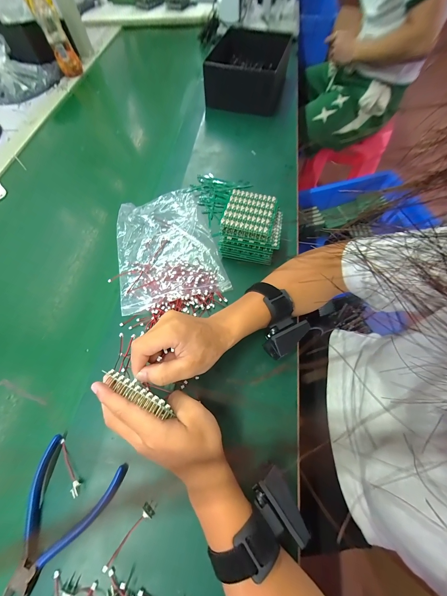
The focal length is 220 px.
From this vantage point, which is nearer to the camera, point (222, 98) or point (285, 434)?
point (285, 434)

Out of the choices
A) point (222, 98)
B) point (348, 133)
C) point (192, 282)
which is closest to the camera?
point (192, 282)

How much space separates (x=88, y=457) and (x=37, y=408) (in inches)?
4.13

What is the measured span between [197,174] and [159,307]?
0.335m

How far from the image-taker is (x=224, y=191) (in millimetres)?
469

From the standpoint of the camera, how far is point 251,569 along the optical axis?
0.180m

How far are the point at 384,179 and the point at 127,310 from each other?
1052 millimetres

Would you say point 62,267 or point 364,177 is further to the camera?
point 364,177

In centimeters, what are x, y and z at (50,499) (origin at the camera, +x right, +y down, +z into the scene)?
(-20.4, 23.8, 25.5)

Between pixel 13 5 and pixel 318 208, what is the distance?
3.832ft

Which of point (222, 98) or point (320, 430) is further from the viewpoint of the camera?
point (222, 98)

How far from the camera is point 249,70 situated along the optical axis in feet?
1.791

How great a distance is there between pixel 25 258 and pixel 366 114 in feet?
4.480

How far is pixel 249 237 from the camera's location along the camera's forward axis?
1.150 ft

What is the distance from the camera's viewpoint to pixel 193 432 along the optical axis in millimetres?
211

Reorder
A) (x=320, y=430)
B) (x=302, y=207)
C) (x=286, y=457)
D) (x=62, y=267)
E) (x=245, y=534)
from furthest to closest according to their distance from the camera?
(x=302, y=207)
(x=62, y=267)
(x=320, y=430)
(x=286, y=457)
(x=245, y=534)

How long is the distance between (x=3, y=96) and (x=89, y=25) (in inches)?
27.37

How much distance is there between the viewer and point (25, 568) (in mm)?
220

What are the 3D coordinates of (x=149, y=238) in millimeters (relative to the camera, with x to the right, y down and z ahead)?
(-139, -112, 415)

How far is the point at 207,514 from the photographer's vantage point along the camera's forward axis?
0.206 m

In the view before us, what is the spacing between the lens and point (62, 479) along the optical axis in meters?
0.264

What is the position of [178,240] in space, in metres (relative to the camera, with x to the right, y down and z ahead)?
(-0.083, -0.105, 0.410)

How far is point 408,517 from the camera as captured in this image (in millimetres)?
256
